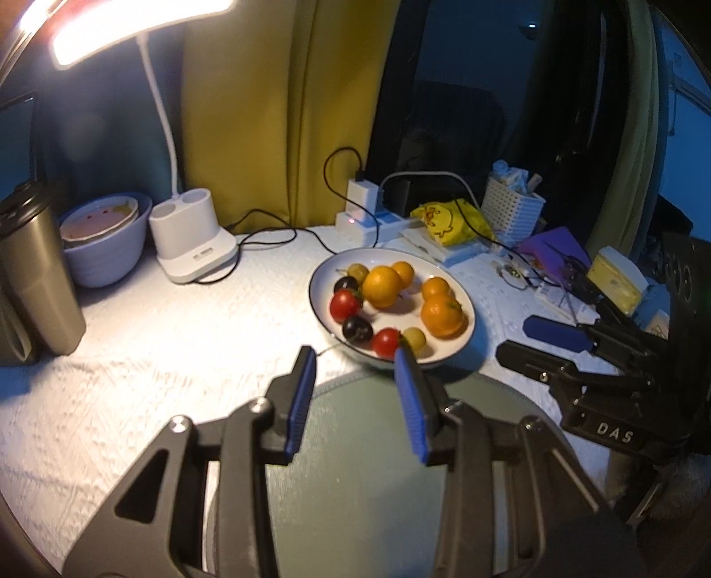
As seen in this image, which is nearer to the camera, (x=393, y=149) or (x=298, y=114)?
(x=298, y=114)

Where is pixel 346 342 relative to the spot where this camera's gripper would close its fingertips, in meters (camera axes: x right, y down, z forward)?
(-0.007, 0.014, 0.110)

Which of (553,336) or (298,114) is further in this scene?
(298,114)

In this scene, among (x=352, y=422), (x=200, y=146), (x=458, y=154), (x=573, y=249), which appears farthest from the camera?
(x=458, y=154)

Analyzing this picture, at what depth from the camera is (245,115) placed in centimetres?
26.2

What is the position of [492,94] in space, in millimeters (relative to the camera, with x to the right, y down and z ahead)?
(342, -477, 481)

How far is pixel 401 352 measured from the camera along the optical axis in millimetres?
114

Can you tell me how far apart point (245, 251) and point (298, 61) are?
26.5 centimetres

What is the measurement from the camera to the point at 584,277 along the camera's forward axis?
1.171 feet

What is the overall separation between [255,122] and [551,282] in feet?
1.636

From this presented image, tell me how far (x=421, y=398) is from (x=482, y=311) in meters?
0.277

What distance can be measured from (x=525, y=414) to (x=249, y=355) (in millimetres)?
266

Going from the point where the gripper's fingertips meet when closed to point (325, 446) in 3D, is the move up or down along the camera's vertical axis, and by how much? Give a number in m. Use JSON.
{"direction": "down", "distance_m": 0.079}

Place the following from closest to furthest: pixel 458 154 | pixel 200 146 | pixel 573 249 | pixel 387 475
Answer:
pixel 387 475 → pixel 200 146 → pixel 573 249 → pixel 458 154

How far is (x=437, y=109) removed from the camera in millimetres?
449

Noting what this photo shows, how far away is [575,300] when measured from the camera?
0.323 m

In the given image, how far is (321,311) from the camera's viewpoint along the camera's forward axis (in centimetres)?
25.6

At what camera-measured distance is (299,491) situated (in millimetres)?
141

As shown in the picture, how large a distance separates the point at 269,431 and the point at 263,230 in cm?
37.2

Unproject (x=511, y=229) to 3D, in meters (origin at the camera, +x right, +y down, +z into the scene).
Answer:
(0.300, -0.111, 0.448)

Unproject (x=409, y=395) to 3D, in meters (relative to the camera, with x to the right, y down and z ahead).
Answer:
(0.019, 0.038, 0.089)

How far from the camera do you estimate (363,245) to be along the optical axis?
1.305ft

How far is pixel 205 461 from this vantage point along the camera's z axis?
0.061 metres

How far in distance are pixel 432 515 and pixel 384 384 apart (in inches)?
4.70

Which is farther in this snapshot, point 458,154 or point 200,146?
point 458,154

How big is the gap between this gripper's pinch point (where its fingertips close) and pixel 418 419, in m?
0.059

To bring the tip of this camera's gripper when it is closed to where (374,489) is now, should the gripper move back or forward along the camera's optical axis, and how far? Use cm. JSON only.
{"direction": "forward", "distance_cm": 1.9}
